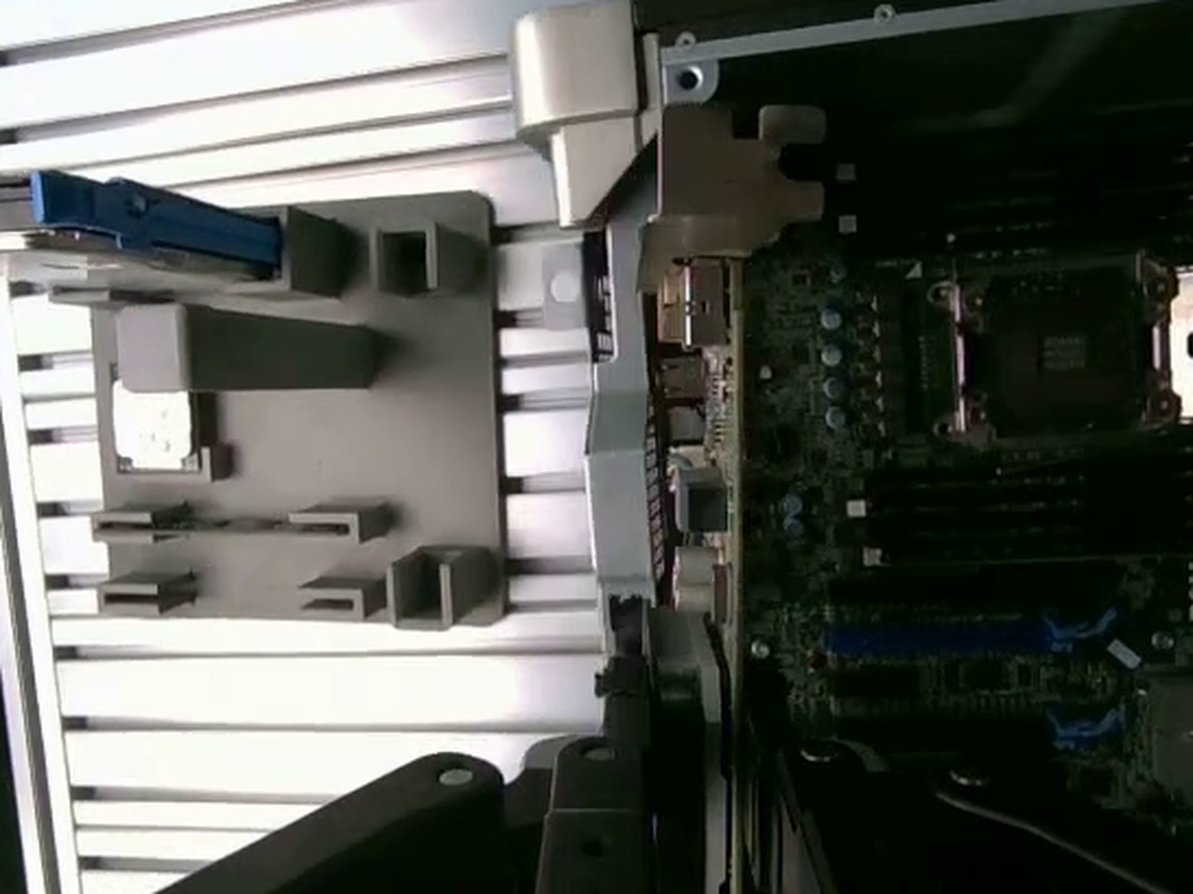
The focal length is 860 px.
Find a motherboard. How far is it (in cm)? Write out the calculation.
Position in the image: (1043, 401)
Edges: (1032, 127), (1032, 761)
Size in the image = 761 - 127 = 634 px
Actual size ~ 26.3 cm
Depth = focal length * actual size / size in the image = 860 * 26.3 / 634 = 35.7 cm
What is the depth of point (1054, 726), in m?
0.35
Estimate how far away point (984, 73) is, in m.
0.27
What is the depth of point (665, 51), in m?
0.22
